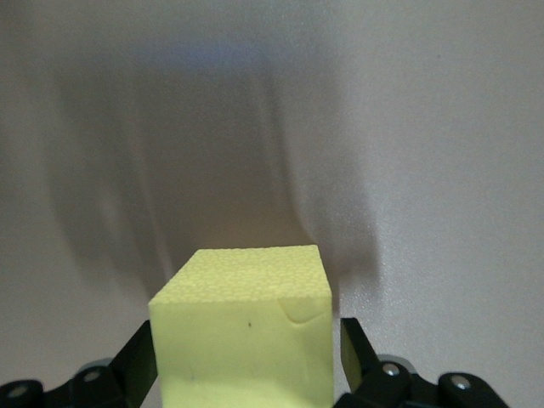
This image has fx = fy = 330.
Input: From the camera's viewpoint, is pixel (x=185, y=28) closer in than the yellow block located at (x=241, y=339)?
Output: No.
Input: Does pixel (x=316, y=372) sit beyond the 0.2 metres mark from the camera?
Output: No.
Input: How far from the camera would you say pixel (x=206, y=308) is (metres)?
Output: About 0.104 metres.
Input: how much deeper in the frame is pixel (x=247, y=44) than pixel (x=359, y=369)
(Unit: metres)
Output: About 0.030 metres.
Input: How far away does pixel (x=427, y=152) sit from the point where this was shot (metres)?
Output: About 0.152 metres.
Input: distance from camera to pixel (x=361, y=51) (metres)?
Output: About 0.146 metres.
